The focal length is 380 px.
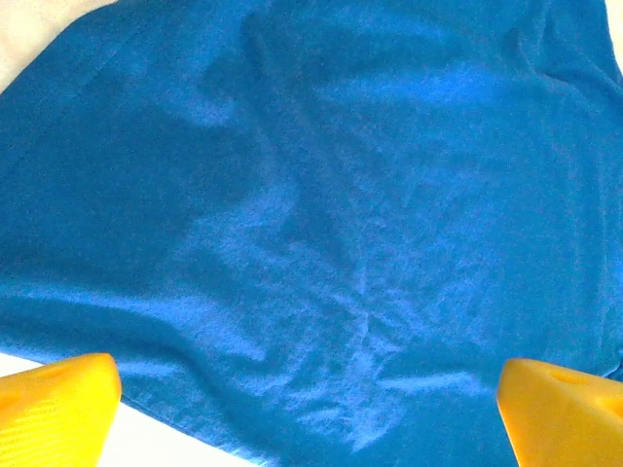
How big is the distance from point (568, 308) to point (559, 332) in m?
0.025

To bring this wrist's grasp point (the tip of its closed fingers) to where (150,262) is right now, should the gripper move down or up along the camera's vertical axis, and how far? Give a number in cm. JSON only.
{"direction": "up", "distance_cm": 2.3}

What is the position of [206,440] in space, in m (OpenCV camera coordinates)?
(-0.052, 0.108, 0.202)

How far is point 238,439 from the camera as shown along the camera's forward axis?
0.211 m

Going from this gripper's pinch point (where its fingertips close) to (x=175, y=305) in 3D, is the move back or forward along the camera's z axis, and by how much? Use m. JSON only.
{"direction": "forward", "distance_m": 0.090}

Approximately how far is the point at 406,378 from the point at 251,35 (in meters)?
0.242

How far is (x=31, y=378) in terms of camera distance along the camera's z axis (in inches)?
3.01

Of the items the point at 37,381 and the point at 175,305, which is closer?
the point at 37,381

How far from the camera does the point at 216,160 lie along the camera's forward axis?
0.604ft

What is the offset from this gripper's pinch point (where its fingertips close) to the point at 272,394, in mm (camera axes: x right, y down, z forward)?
(-20, 57, 126)

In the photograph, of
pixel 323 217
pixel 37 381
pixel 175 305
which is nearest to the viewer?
pixel 37 381

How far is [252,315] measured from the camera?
0.207 m

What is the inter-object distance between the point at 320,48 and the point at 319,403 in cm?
20.9

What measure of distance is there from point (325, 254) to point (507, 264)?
18.6 centimetres

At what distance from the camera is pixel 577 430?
69mm

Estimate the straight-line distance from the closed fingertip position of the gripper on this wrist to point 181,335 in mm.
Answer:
113

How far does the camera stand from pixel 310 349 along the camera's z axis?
0.229 meters

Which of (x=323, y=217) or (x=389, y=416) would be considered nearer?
(x=323, y=217)

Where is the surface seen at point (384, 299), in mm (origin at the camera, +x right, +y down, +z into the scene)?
(53, 42, 255)

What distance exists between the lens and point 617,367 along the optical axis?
0.459 meters

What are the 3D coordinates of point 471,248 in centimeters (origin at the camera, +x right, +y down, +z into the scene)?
(12.8, 0.9, 29.3)

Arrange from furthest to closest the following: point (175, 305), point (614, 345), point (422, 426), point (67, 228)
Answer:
1. point (614, 345)
2. point (422, 426)
3. point (175, 305)
4. point (67, 228)

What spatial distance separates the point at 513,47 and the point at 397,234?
16.8 centimetres

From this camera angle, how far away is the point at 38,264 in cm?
15.3

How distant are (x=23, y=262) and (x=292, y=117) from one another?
0.454ft

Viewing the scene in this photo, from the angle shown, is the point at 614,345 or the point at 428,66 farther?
the point at 614,345

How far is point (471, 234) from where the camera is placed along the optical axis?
291 millimetres
